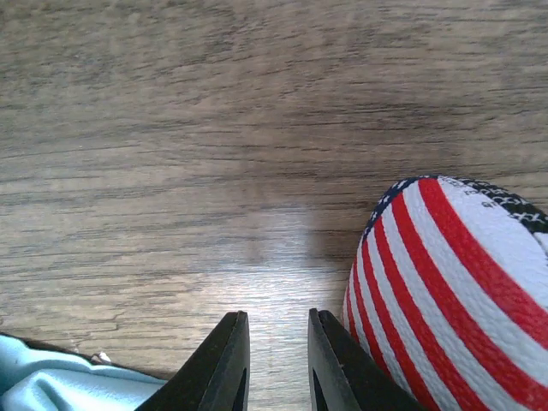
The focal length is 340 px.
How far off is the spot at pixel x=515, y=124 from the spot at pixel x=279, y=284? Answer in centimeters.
about 8.3 cm
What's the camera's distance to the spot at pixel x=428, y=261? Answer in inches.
about 2.5 in
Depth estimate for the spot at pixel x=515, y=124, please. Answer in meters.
about 0.088 m
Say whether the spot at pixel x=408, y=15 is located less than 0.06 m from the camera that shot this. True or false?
false
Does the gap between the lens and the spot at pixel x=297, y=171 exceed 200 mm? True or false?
false
